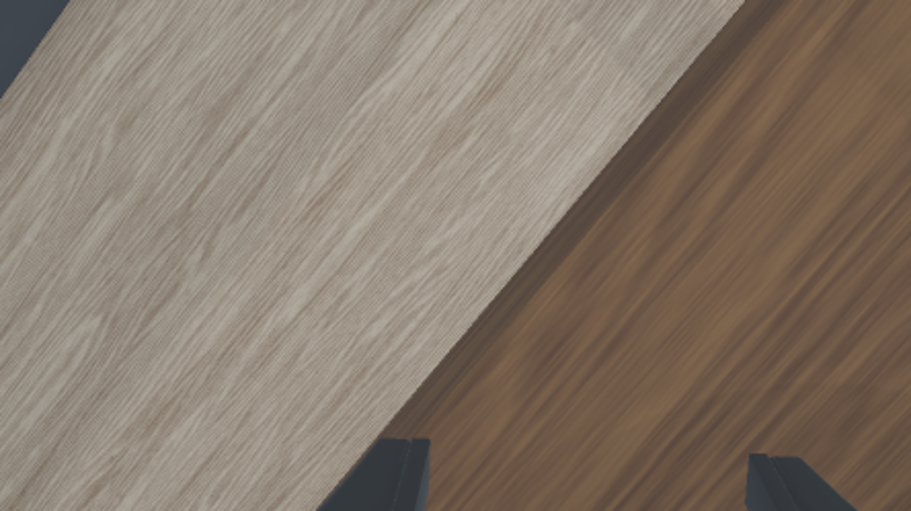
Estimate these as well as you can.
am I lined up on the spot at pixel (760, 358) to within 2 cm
no
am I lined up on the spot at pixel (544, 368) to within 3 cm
yes
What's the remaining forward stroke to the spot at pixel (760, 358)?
roughly 0.064 m
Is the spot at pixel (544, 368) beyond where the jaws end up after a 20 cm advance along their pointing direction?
no
